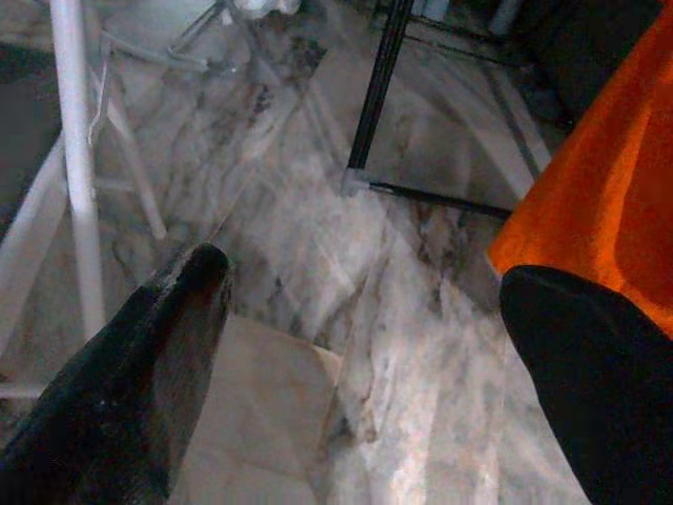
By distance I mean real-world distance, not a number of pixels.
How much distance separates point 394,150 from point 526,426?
0.643 meters

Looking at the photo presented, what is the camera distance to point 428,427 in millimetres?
701

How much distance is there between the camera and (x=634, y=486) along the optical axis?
0.207 ft

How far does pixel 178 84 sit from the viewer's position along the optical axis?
0.952m

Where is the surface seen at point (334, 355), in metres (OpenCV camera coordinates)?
(-0.009, 0.175, 0.727)

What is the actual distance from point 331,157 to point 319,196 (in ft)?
0.391

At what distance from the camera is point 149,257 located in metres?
0.731

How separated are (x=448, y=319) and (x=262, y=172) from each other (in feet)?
1.566

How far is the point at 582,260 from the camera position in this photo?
1.816ft

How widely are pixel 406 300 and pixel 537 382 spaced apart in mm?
738

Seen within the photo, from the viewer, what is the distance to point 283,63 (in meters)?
1.086

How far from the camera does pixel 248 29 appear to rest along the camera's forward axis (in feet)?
2.852

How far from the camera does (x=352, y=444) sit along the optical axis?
2.163ft

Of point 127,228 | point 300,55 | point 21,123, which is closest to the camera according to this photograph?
point 21,123

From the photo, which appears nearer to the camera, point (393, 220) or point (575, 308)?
point (575, 308)

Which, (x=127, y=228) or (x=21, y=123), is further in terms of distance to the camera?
(x=127, y=228)

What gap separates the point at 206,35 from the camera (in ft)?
3.484

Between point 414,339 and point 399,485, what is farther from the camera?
point 414,339

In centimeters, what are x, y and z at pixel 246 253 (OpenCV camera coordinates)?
(-17.2, 0.1, 78.5)

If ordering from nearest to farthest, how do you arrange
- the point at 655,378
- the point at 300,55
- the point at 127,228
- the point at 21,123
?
1. the point at 655,378
2. the point at 21,123
3. the point at 127,228
4. the point at 300,55

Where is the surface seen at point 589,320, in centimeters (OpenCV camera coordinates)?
(4.3, 1.2, 7.3)

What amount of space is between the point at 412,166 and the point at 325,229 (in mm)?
297

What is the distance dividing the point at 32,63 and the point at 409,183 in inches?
28.83
